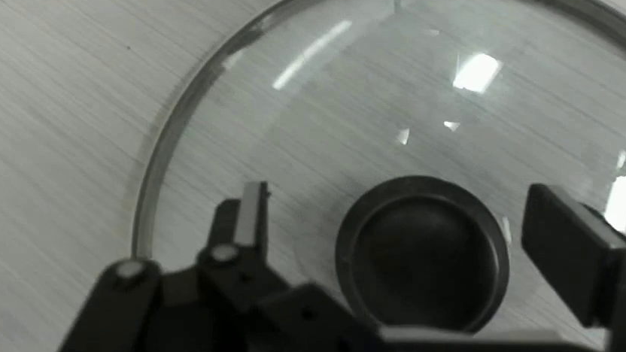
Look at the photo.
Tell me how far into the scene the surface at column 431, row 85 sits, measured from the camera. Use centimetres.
23.3 cm

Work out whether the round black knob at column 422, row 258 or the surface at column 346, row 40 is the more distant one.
The surface at column 346, row 40

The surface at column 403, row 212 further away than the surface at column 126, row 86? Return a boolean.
False

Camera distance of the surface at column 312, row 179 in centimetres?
23.9 cm

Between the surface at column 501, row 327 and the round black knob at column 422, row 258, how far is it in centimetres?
4.9 cm

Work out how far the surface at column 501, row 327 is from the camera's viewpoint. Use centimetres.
22.3 cm

